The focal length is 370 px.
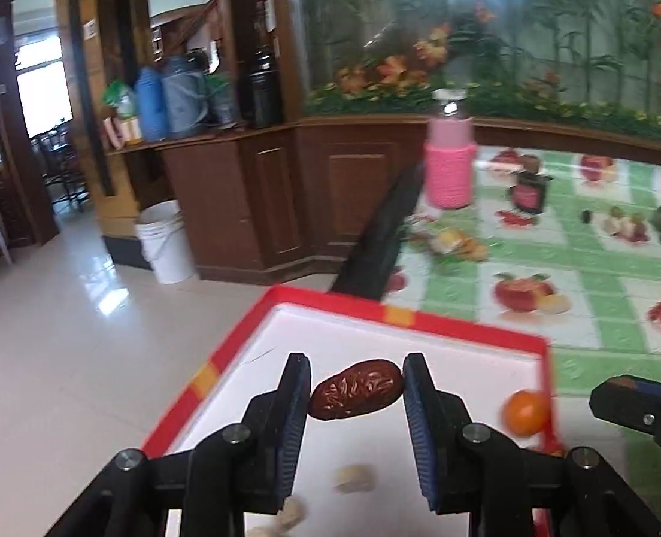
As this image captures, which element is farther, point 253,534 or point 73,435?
point 73,435

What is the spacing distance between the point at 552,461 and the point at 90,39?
2175 mm

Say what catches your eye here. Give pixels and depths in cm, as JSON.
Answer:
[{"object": "small orange fruit", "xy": [525, 411], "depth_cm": 21.4}, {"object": "wrinkled red date", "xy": [355, 390], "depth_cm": 11.1}, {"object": "dark jar", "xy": [531, 190], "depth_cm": 50.4}, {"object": "red-rimmed tray", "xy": [408, 319], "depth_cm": 31.6}, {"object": "pink wrapped jar", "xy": [448, 169], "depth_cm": 51.9}]

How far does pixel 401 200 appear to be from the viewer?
602mm

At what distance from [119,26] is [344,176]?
1495 millimetres

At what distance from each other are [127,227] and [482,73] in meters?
1.964

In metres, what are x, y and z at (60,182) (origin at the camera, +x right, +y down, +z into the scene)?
(-2.946, -0.917, 3.133)

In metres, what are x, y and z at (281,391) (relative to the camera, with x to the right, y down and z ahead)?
(-0.014, 0.034, 0.099)

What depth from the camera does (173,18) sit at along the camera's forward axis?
11.605 ft

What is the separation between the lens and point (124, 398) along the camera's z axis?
3.976 ft

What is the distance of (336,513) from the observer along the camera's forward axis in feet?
0.637

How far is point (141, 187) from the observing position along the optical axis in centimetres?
182.1

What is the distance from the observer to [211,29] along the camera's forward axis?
145.5 centimetres

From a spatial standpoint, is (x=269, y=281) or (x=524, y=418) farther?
(x=269, y=281)

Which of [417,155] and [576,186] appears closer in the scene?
[576,186]

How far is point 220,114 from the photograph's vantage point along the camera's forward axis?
146.8 centimetres

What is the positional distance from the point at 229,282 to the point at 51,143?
3148 mm

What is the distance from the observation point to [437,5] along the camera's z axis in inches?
41.96
